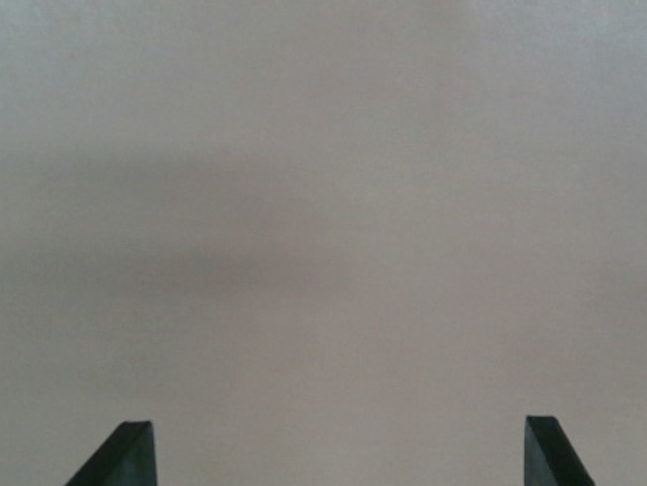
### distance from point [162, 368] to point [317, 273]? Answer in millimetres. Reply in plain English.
Looks like 176 mm.

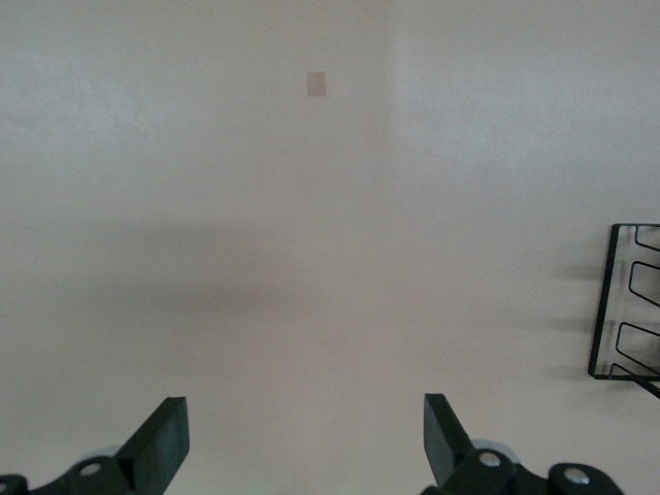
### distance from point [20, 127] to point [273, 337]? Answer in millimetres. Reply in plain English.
Looks like 441 mm.

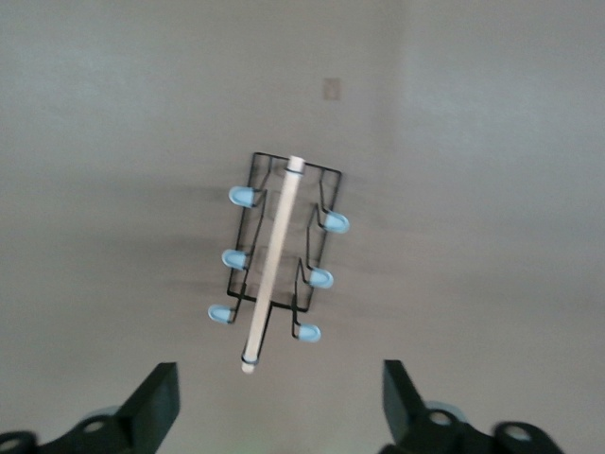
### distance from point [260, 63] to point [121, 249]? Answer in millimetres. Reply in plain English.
Looks like 352 mm.

